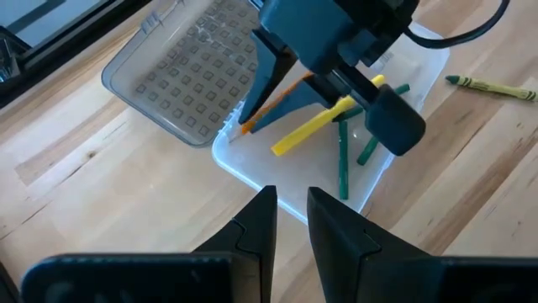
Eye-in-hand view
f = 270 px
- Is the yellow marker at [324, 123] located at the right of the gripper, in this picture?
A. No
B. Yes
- B
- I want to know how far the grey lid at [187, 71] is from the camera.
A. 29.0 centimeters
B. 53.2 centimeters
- A
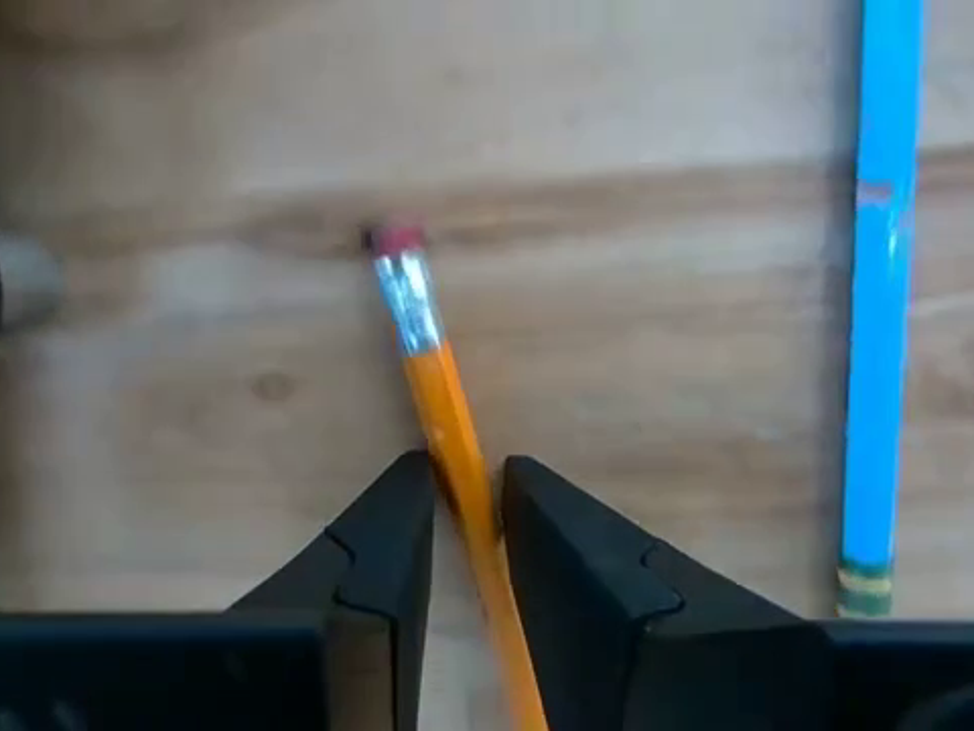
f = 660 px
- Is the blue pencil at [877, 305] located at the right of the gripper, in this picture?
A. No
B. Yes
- B
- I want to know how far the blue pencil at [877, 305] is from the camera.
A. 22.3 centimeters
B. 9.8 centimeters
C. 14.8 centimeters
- B
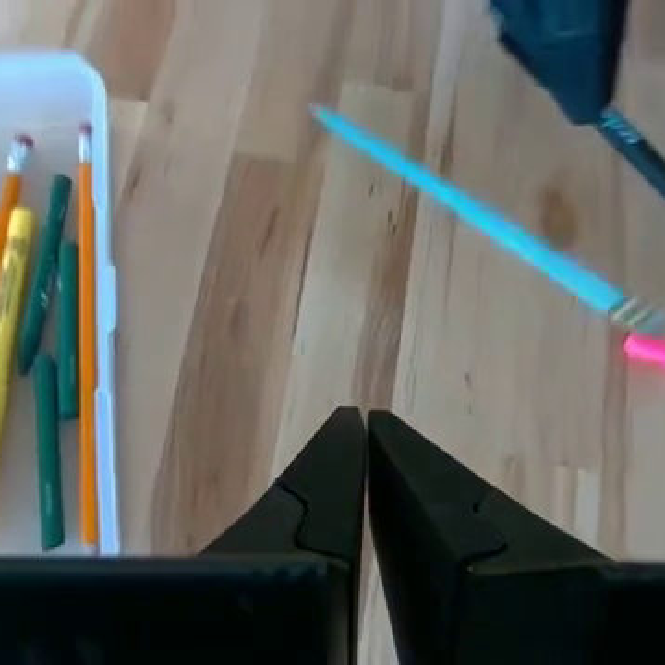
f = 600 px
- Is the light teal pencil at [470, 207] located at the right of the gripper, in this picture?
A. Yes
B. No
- A
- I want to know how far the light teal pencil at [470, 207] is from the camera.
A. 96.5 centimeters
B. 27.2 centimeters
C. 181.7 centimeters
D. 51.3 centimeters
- B
